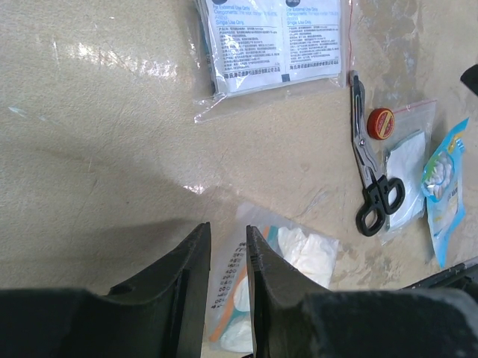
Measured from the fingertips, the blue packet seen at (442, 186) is 0.268 meters away.
